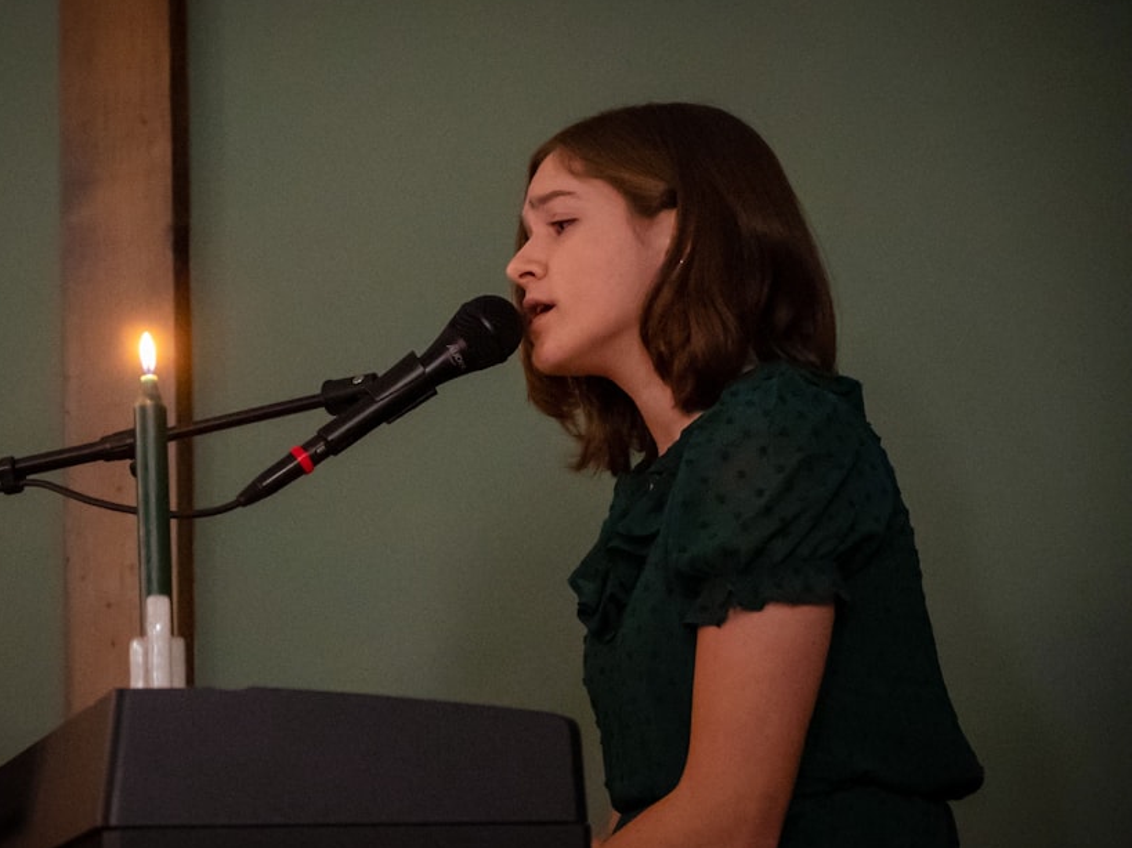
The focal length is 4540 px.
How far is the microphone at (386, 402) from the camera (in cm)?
287.6
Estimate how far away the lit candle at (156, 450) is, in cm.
262.3
